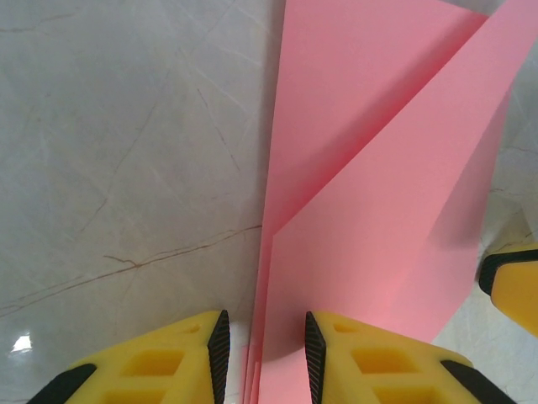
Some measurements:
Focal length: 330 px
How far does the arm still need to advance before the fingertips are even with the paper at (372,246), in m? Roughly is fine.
0.02
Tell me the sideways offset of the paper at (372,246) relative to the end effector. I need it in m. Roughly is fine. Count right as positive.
+0.03
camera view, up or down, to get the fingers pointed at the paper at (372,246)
up
